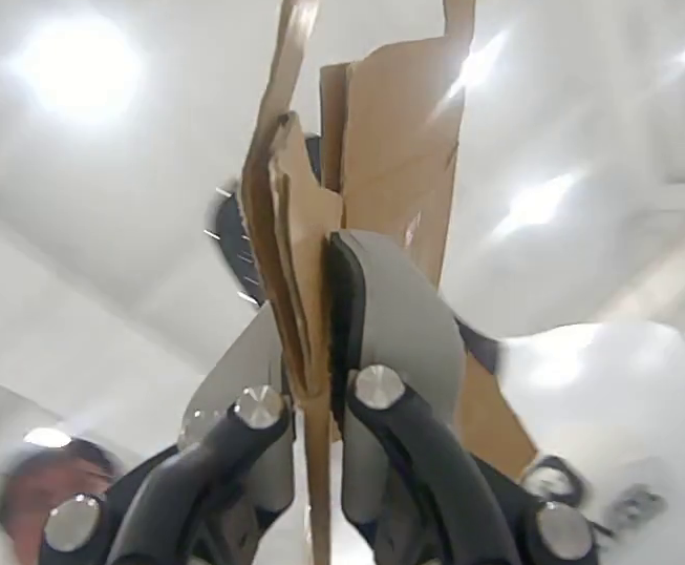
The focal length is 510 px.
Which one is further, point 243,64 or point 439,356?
point 243,64

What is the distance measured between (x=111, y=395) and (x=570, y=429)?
523.6cm

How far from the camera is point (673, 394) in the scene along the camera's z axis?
277 millimetres

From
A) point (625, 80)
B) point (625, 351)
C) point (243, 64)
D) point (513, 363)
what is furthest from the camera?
point (625, 80)

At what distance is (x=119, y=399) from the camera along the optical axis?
491.2cm

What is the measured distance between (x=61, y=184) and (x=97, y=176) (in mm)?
279

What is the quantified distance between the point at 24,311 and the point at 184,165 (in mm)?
1854

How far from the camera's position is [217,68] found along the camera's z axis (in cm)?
372.5

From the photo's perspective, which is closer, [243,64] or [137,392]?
[243,64]

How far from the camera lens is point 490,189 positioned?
460.0 centimetres

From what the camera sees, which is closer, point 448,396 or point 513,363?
point 448,396

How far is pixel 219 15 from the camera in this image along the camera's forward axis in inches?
137.64

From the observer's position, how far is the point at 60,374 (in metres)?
4.479

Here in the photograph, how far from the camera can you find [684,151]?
5.320m

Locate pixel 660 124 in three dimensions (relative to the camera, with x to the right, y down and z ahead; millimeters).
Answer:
(3189, -1570, 4991)

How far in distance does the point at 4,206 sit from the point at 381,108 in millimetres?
4421

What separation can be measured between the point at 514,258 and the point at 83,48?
4307 mm

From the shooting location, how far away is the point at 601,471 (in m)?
0.245

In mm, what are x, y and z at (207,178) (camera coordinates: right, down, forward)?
(-1078, -916, 4236)

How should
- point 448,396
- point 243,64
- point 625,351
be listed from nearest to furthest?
point 448,396 < point 625,351 < point 243,64

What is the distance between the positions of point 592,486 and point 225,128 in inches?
164.06

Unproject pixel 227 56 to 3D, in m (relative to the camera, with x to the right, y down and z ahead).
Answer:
(-0.809, -1.736, 3.701)

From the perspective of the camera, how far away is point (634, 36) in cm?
426.2
